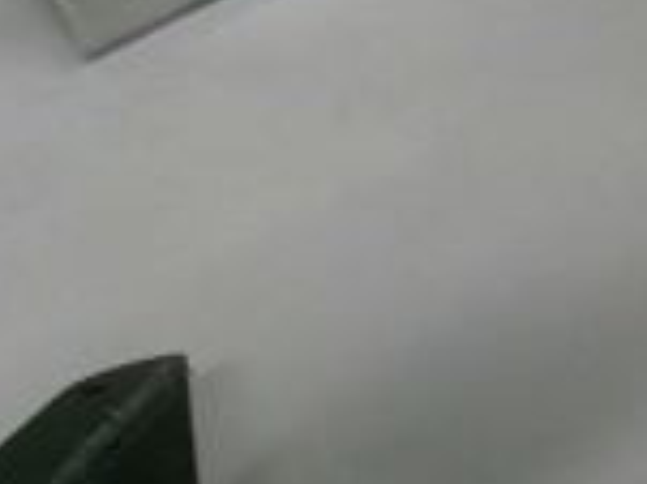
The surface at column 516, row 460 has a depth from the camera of 10.9 centimeters.
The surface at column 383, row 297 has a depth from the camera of 12.4 centimeters.
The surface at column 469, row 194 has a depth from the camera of 13.1 centimeters.
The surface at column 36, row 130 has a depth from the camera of 14.7 centimeters.
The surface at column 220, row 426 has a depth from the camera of 11.8 centimeters.
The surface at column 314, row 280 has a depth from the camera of 12.7 centimeters.
